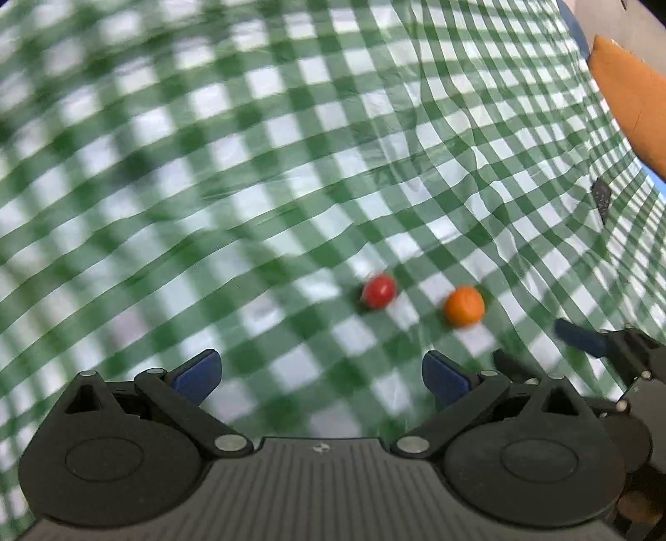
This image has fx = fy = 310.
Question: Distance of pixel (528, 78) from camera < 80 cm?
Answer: Yes

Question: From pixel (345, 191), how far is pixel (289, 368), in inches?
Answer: 7.9

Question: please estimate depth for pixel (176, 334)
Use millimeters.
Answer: 258

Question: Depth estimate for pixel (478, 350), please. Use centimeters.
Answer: 24.4

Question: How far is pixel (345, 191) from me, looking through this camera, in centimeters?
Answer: 33.7

